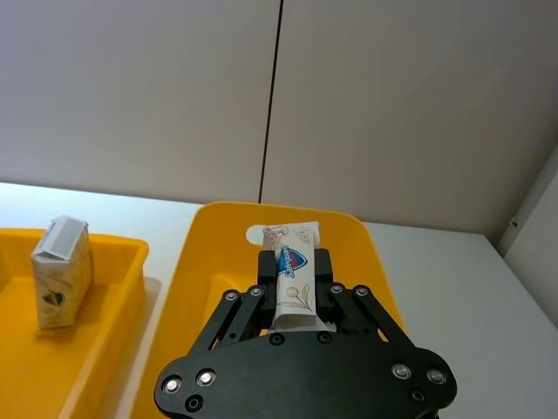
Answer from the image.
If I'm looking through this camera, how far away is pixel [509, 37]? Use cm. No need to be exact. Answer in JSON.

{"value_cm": 42}

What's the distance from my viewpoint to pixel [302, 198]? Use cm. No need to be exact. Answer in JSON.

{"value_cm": 59}

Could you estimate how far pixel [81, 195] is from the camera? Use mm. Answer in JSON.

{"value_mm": 564}

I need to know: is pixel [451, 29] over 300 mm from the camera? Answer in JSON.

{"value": true}

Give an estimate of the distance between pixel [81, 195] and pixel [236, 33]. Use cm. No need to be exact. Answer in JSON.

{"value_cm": 36}

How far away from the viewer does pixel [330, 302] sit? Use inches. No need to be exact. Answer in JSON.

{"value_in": 6}

